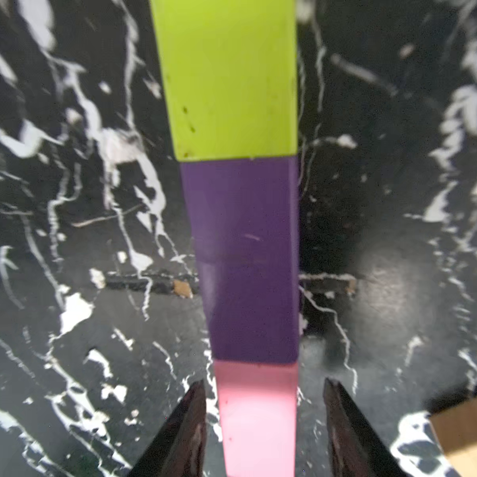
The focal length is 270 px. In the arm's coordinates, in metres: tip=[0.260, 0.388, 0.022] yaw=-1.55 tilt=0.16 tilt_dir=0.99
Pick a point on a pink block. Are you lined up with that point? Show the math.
Pink block: pixel (256, 388)
Spot straight below the gripper: (269, 394)
Offset right in the image ~ -0.004 m
Offset up in the image ~ 0.007 m
Image right, in the arm's axes = (cos(yaw), sin(yaw)) = (cos(-1.55), sin(-1.55)) = (0.021, -1.000)
Image up, in the arm's axes = (-sin(yaw), cos(yaw)) = (1.000, 0.021)
Move = offset right * image right + offset up * image up = -0.004 * (0.021, -1.000) + 0.007 * (1.000, 0.021) = (0.007, 0.004) m
Target = tip + move = (0.260, 0.388) + (0.007, 0.004) = (0.267, 0.392) m
Length of the move = sqrt(0.007**2 + 0.004**2) = 0.008 m
Lined up (within 0.02 m)? 0.008 < 0.02, so yes
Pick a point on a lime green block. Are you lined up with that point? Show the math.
Lime green block: pixel (224, 42)
Spot straight below the gripper: (269, 394)
Offset right in the image ~ -0.010 m
Offset up in the image ~ 0.097 m
Image right, in the arm's axes = (cos(yaw), sin(yaw)) = (cos(-1.55), sin(-1.55)) = (0.021, -1.000)
Image up, in the arm's axes = (-sin(yaw), cos(yaw)) = (1.000, 0.021)
Move = offset right * image right + offset up * image up = -0.010 * (0.021, -1.000) + 0.097 * (1.000, 0.021) = (0.097, 0.012) m
Target = tip + move = (0.260, 0.388) + (0.097, 0.012) = (0.357, 0.400) m
Length of the move = sqrt(0.097**2 + 0.012**2) = 0.098 m
Lined up (within 0.02 m)? 0.098 >= 0.02, so no
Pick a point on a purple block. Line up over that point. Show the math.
Purple block: pixel (240, 194)
Spot straight below the gripper: (269, 394)
Offset right in the image ~ -0.008 m
Offset up in the image ~ 0.067 m
Image right, in the arm's axes = (cos(yaw), sin(yaw)) = (cos(-1.55), sin(-1.55)) = (0.021, -1.000)
Image up, in the arm's axes = (-sin(yaw), cos(yaw)) = (1.000, 0.021)
Move = offset right * image right + offset up * image up = -0.008 * (0.021, -1.000) + 0.067 * (1.000, 0.021) = (0.067, 0.009) m
Target = tip + move = (0.260, 0.388) + (0.067, 0.009) = (0.327, 0.397) m
Length of the move = sqrt(0.067**2 + 0.009**2) = 0.068 m
Lined up already (within 0.02 m)? 0.068 >= 0.02, so no
